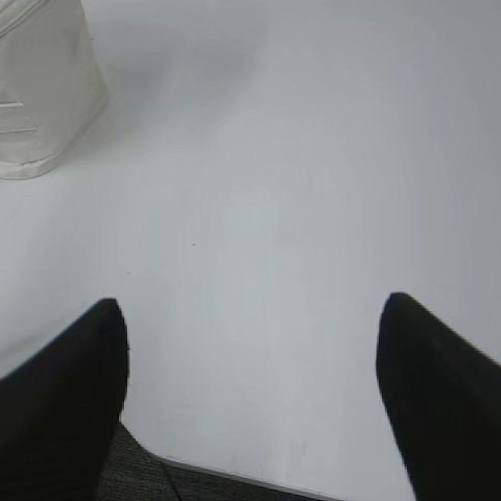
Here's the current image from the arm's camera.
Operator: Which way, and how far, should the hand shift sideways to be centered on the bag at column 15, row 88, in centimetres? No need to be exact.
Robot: left by 14
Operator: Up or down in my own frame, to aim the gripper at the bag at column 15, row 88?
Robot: up
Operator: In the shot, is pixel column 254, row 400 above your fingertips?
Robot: no
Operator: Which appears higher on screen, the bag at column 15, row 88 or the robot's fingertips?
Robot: the bag at column 15, row 88
